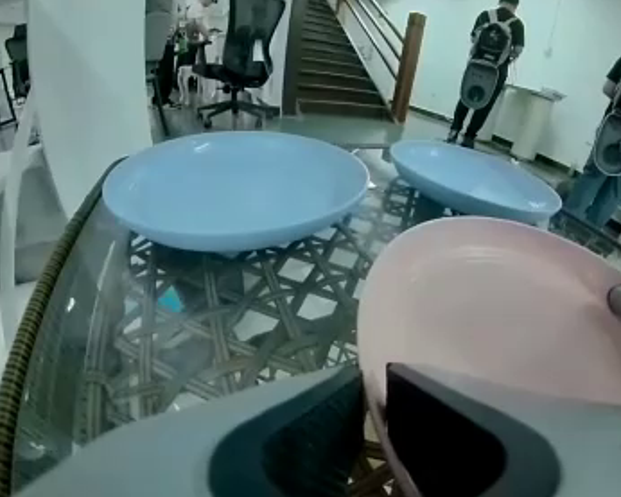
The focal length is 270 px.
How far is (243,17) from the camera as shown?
150.4 cm

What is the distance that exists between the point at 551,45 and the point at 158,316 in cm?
392.9

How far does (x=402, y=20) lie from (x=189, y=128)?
4334 mm

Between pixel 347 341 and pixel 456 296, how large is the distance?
0.07 metres

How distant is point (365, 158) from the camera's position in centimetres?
42.1

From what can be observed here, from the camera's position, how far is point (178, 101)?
9.017ft

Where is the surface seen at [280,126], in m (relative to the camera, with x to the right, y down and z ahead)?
(-0.264, -0.981, 2.089)

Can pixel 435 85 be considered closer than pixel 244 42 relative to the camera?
No

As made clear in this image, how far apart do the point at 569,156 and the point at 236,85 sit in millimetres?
3424

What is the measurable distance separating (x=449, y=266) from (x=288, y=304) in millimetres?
111

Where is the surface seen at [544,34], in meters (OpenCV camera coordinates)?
(2.548, -2.489, 1.800)

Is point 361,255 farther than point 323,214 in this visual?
Yes

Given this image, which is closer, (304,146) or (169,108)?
(304,146)

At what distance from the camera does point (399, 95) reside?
2684 millimetres

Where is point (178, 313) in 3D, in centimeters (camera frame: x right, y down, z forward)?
(-8.8, 4.3, 17.6)

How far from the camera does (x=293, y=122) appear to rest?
7.299ft

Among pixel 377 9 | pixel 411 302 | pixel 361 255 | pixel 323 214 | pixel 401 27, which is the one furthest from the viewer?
pixel 401 27

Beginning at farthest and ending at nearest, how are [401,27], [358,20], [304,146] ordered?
[401,27], [358,20], [304,146]

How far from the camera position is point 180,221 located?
0.782ft

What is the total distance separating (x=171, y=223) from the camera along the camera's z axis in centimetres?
23.2

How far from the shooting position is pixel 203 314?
0.18 m

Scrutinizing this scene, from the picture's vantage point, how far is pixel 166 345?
15.7 centimetres

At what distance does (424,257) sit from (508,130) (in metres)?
3.72
